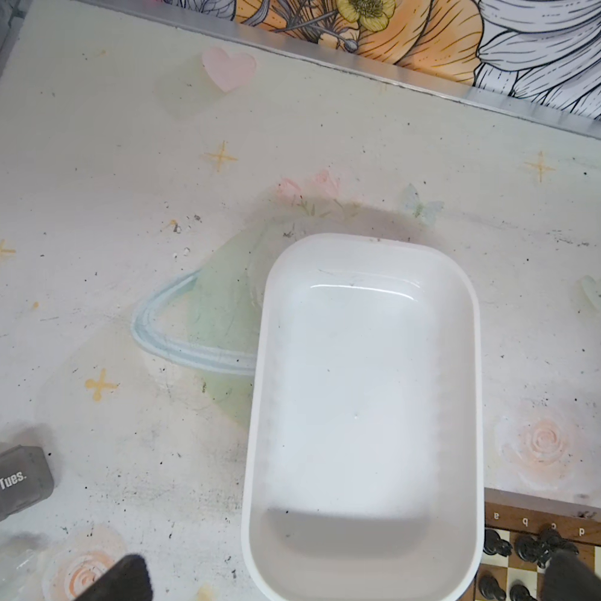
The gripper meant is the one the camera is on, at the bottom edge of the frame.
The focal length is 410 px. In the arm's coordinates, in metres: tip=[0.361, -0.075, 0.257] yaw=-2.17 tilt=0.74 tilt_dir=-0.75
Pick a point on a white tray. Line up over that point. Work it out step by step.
White tray: pixel (361, 387)
Going straight down, the gripper lands at: (302, 500)
Offset right in the image ~ 0.048 m
Offset up in the image ~ 0.086 m
Image right, in the arm's axes = (cos(yaw), sin(yaw)) = (cos(-2.17), sin(-2.17)) = (-0.564, -0.826)
Image up, in the arm's axes = (-sin(yaw), cos(yaw)) = (0.826, -0.564)
Move = offset right * image right + offset up * image up = 0.048 * (-0.564, -0.826) + 0.086 * (0.826, -0.564) = (0.044, -0.088) m
New position = tip + move = (0.361, -0.075) + (0.044, -0.088) = (0.405, -0.163) m
Length of the move = sqrt(0.044**2 + (-0.088)**2) = 0.098 m
Lined up already (within 0.02 m)? 0.098 >= 0.02, so no
